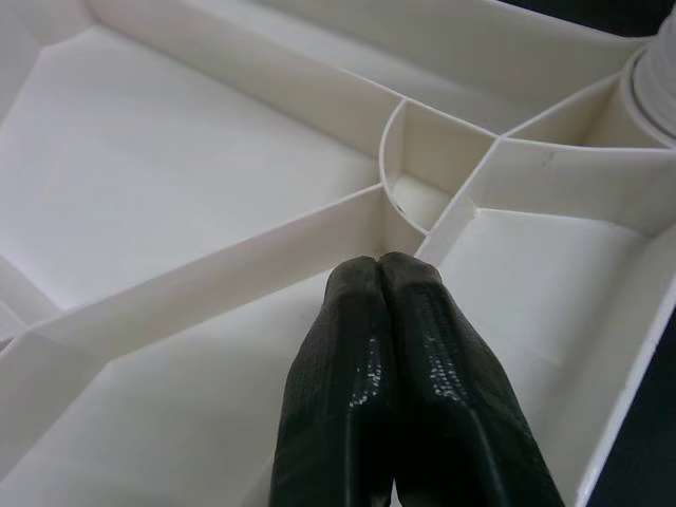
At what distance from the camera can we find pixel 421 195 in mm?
135

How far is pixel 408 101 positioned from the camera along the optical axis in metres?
0.169

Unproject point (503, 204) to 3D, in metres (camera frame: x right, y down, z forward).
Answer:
(0.051, -0.015, 0.134)

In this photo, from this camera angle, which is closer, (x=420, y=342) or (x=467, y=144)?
(x=420, y=342)

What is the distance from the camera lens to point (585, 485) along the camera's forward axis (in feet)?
0.231

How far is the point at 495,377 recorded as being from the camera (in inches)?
2.54

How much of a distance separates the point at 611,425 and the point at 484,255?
0.219 ft

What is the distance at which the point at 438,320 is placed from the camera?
0.067 meters

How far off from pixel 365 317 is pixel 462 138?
0.093 metres

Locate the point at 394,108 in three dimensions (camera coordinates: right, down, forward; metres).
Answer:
(0.020, -0.054, 0.160)

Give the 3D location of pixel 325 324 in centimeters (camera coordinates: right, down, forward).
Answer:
(-0.3, 1.2, 7.0)

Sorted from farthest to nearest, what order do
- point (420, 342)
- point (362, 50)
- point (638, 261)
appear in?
1. point (362, 50)
2. point (638, 261)
3. point (420, 342)

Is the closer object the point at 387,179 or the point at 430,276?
the point at 430,276

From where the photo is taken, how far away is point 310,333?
0.243 ft

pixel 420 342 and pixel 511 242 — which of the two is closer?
pixel 420 342

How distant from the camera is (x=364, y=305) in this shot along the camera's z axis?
0.069 meters

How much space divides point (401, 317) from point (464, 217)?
77mm

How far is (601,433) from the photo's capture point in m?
0.075

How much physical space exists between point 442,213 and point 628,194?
2.16 inches

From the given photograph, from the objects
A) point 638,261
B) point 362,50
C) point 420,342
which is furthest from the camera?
point 362,50

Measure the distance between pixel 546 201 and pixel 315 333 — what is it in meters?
0.099

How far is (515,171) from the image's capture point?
12.9cm

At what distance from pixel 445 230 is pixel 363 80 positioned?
2.81 inches
